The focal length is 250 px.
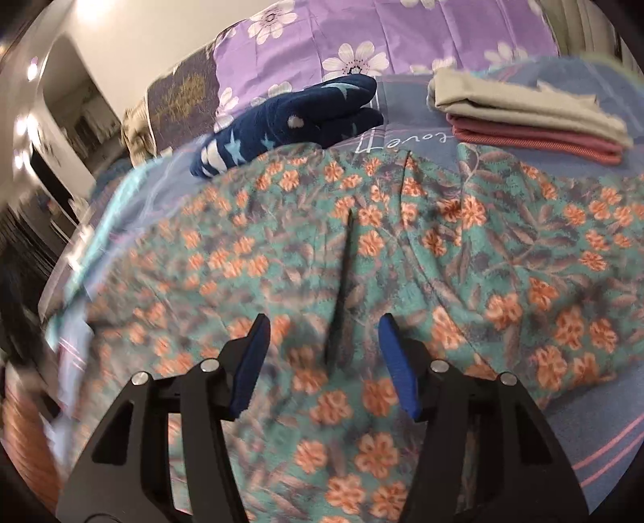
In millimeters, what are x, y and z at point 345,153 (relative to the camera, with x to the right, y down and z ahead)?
(20, -91, 208)

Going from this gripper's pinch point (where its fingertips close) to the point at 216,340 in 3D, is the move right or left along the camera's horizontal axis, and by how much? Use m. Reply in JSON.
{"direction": "left", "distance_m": 0.072}

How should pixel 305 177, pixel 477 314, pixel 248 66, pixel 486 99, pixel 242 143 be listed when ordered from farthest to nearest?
pixel 248 66, pixel 242 143, pixel 305 177, pixel 486 99, pixel 477 314

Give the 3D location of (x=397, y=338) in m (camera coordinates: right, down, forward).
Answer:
(0.030, 0.033, 0.092)

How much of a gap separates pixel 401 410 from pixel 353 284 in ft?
0.238

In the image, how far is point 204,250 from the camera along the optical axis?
0.688ft

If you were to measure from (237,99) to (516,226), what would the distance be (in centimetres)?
105.4

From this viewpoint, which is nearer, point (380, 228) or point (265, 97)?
point (380, 228)

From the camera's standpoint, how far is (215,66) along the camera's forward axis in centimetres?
79.9

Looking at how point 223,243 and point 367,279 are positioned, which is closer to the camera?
point 367,279

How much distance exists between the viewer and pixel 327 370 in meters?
0.112

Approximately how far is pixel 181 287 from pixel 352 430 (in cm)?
17.6

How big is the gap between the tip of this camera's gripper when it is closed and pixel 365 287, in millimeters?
29

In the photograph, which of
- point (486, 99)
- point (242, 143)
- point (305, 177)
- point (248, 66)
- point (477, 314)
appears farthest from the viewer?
point (248, 66)

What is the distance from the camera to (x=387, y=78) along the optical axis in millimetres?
460

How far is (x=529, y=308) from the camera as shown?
3.03 inches

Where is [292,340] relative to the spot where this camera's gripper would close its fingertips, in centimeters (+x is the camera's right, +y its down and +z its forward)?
(-1.8, 1.1, 0.0)

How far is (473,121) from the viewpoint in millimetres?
158

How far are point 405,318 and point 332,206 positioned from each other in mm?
105

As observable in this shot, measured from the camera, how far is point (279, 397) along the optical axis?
0.111 meters

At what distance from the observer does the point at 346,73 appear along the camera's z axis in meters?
0.679

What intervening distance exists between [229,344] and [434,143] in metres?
0.227

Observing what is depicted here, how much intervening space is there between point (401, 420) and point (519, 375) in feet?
0.177

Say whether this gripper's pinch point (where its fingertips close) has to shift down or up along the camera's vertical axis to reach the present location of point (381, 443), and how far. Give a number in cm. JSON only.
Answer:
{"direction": "down", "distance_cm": 4.4}

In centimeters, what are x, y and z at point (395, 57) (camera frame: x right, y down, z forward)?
(24.4, -66.1, 60.4)

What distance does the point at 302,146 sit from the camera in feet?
0.823

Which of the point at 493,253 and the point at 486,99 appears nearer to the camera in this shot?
the point at 493,253
